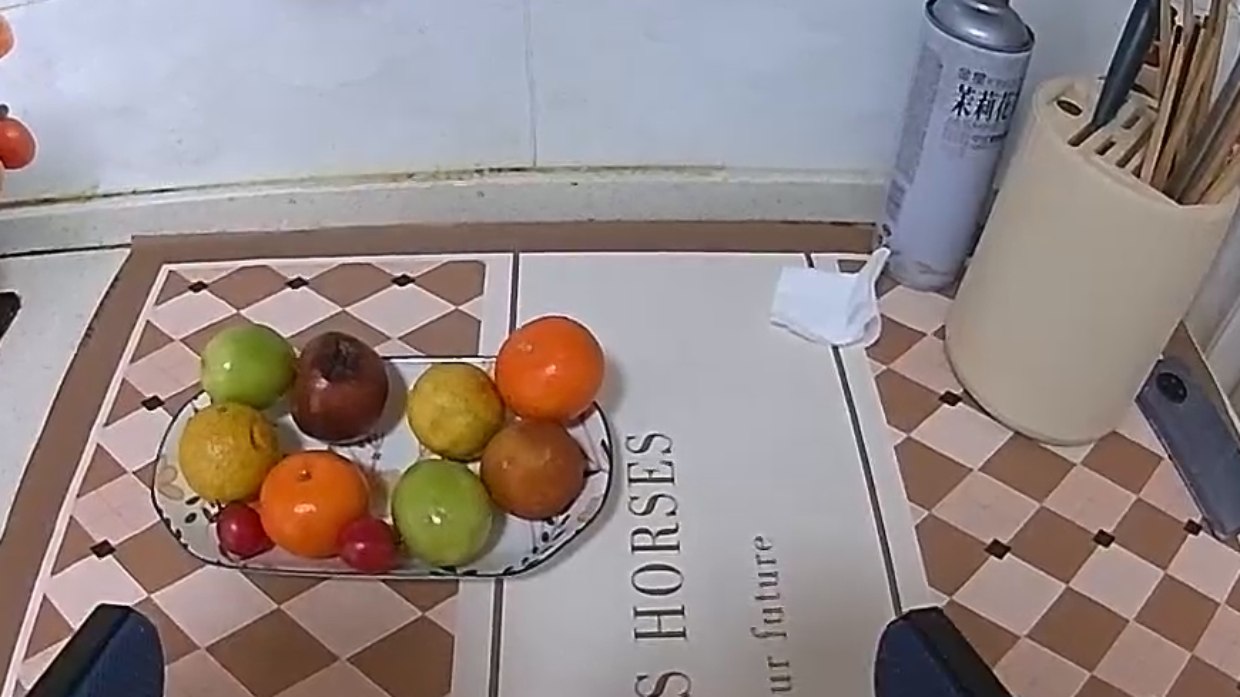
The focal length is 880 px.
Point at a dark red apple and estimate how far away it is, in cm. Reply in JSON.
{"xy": [344, 382], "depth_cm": 50.4}
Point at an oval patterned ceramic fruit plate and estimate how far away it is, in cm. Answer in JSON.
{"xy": [525, 543], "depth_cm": 48.6}
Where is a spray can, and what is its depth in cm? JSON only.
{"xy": [977, 49], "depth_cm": 48.2}
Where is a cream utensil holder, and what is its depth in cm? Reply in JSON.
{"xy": [1088, 267], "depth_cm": 42.9}
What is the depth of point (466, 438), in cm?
50.1
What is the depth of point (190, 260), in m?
0.692
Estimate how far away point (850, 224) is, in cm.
68.2
